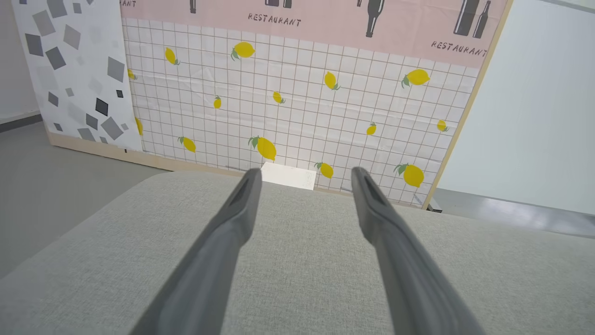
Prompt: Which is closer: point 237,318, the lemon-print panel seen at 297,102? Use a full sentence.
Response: Comparing point 237,318 with the lemon-print panel seen at 297,102, the nearer to the camera is point 237,318.

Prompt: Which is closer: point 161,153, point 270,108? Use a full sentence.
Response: Comparing point 161,153 with point 270,108, the nearer to the camera is point 270,108.

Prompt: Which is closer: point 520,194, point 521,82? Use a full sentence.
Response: Comparing point 520,194 with point 521,82, the nearer to the camera is point 521,82.

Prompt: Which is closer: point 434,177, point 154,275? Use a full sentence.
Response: Comparing point 434,177 with point 154,275, the nearer to the camera is point 154,275.

